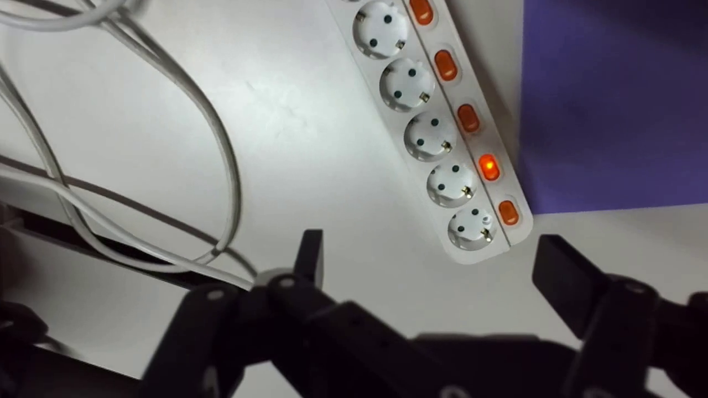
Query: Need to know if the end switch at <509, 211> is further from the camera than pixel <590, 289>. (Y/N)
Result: Y
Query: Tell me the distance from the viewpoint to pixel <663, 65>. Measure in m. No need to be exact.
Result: 0.31 metres
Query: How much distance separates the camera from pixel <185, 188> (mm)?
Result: 380 millimetres
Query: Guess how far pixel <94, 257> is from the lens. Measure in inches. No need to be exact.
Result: 16 inches
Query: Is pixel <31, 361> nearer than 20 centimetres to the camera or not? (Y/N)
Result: N
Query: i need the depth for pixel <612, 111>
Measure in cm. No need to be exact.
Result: 33 centimetres
